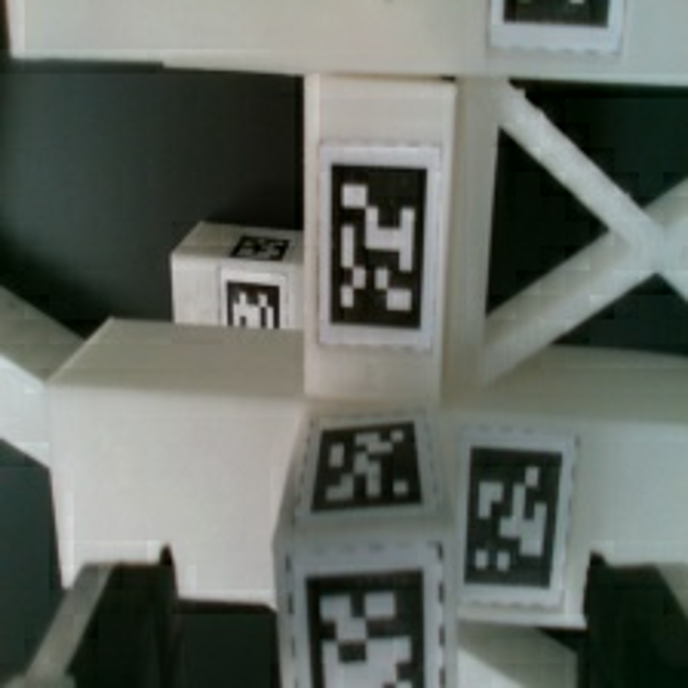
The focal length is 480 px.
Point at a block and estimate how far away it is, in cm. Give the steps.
Position in the image: (360, 554)
Opposite edges: (277, 549), (446, 549)
Apparent size = 446 - 277 = 169 px
True size ~ 3.0 cm
Depth = focal length * true size / apparent size = 480 * 3.0 / 169 = 8.5 cm
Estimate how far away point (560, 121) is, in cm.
19.0
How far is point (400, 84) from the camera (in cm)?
10.3
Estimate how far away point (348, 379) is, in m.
0.12
